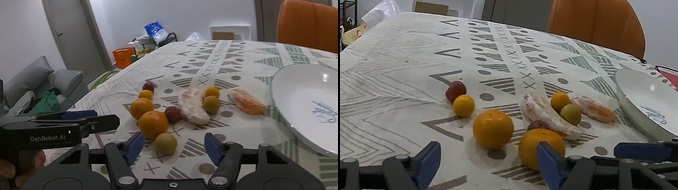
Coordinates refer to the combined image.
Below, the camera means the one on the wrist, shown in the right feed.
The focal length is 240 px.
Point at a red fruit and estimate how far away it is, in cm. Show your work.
Pixel: (456, 91)
Edge pixels: (445, 96), (463, 84)
Size in pixels = sqrt((463 - 445)^2 + (96 - 84)^2) = 22 px
Physical size ≈ 2.4 cm
Depth = focal length * physical size / size in pixels = 240 * 2.4 / 22 = 26.2 cm
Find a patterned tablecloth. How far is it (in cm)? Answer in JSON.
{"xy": [373, 80], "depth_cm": 27.0}
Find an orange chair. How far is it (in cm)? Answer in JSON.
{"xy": [595, 19], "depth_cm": 84.9}
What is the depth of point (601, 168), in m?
0.090
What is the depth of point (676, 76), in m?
0.612
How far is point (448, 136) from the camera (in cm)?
22.5
